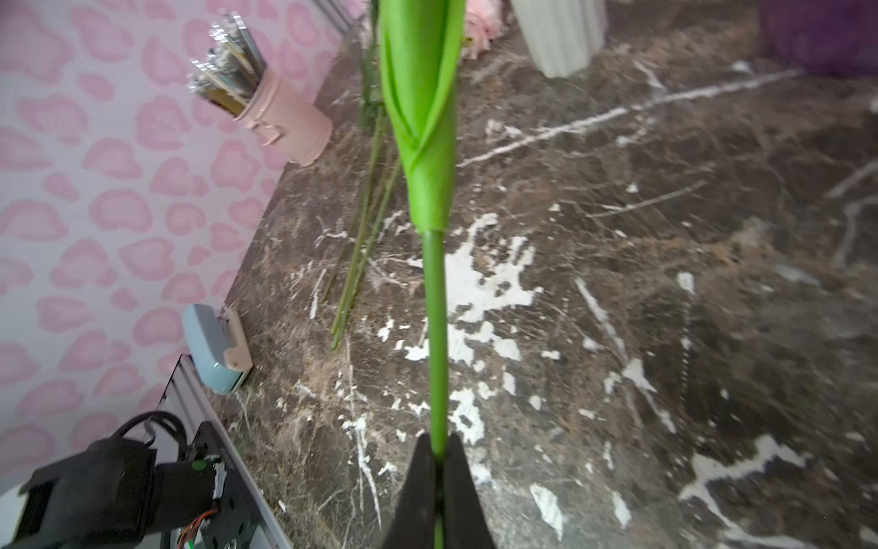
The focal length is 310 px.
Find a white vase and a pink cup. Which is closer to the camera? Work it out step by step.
White vase: at (562, 25), depth ≈ 23.3 cm
Pink cup: at (288, 124), depth ≈ 47.0 cm
Comparison: 23.3 < 47.0
Answer: white vase
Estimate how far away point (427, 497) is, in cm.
6.8
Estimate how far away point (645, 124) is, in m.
0.22
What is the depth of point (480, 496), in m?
0.20
